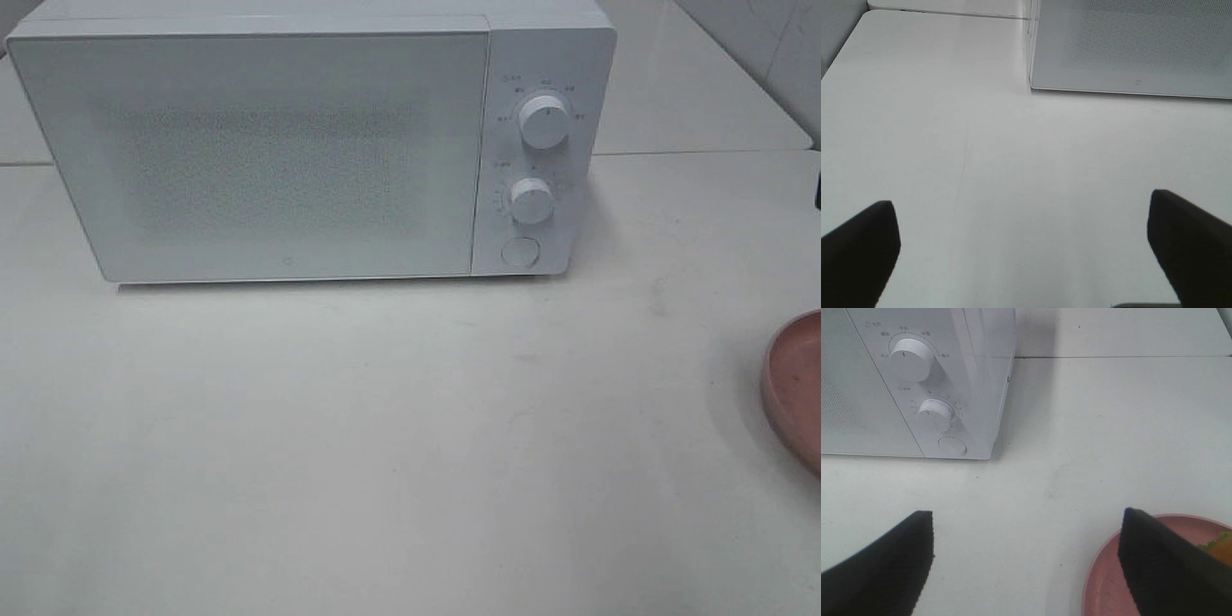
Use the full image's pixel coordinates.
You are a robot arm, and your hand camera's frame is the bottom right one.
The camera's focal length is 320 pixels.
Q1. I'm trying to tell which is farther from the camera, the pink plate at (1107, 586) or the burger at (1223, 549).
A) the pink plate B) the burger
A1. A

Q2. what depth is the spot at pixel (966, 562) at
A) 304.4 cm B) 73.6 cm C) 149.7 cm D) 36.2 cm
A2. D

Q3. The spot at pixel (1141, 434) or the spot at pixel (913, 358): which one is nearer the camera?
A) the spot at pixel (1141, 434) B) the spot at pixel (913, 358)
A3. B

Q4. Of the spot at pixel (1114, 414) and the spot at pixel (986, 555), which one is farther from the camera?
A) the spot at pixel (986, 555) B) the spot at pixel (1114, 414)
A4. B

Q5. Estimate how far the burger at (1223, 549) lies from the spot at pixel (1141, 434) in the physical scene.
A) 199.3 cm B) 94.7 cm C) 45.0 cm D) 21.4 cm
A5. D

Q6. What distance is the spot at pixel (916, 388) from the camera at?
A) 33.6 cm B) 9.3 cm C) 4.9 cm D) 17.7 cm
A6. A

